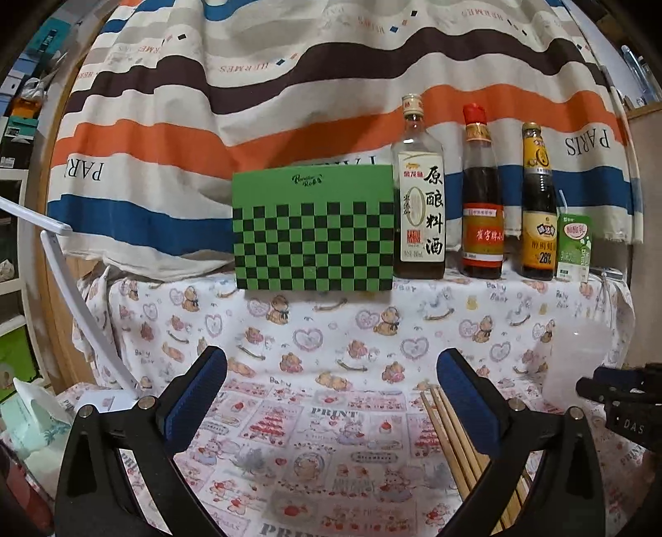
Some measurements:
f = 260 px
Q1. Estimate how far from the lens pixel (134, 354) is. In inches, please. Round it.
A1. 13

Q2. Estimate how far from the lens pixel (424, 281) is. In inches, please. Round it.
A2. 12

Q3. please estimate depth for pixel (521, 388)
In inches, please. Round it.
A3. 10

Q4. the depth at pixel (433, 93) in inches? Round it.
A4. 11

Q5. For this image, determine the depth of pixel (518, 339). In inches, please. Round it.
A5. 11

